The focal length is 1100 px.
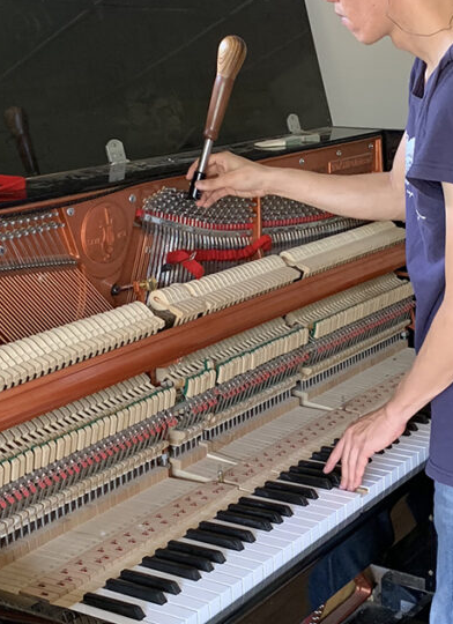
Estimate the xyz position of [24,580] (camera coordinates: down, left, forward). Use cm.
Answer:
(40, 30, 162)

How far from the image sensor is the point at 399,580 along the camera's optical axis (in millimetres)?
2996

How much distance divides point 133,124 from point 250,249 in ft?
1.18

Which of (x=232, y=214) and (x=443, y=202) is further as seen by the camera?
(x=232, y=214)

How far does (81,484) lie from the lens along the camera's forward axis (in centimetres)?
178

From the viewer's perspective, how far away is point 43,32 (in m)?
2.18

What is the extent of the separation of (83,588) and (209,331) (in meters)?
0.55

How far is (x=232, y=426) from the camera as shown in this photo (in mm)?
2165

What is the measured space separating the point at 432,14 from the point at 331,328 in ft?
2.48

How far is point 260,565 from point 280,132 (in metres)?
1.33

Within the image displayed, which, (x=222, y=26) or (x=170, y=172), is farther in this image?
(x=222, y=26)

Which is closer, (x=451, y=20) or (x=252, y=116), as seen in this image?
(x=451, y=20)

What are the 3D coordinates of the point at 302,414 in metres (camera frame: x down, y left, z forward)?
(0.22, -0.16, 2.34)

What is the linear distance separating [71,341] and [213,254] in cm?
54

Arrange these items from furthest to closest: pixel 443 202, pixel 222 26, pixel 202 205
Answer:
pixel 222 26
pixel 202 205
pixel 443 202

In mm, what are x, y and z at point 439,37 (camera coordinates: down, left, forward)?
(-452, -352, 1884)

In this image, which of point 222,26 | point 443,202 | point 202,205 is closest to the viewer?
point 443,202

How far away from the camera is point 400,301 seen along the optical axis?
2.68 m

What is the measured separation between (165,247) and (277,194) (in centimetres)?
32

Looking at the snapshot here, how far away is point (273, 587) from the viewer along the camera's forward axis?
1744 mm

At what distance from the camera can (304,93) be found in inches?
114

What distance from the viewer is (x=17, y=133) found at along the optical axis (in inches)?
81.4

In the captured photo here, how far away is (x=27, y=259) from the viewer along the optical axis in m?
1.80
